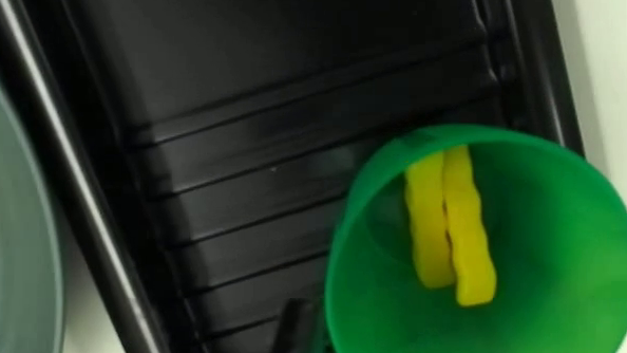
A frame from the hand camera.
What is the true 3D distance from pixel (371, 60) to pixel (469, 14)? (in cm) 3.5 cm
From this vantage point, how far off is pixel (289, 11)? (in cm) 24.8 cm
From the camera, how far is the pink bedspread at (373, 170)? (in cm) no pink bedspread in this image
